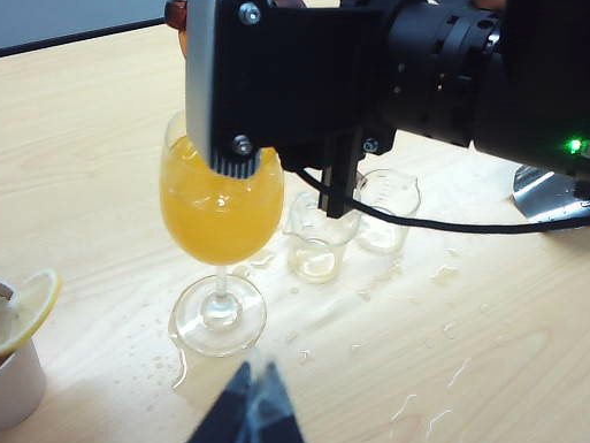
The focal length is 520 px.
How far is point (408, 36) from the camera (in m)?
0.217
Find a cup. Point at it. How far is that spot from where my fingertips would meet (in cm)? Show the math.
Where the fingertips would meet: pixel (255, 384), depth ≈ 9.5 cm
Cup: pixel (321, 237), depth ≈ 50.0 cm
Ahead = object depth − fingertip depth = 50.0 − 9.5 = 40.5 cm
Right of the fingertips ≈ 2.4 cm
Down from the fingertips ≈ 2.2 cm
Total distance = √(ahead² + right² + down²) = √(40.5² + 2.4² + 2.2²) = 40.6 cm
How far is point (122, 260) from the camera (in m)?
0.461
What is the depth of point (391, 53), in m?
0.220
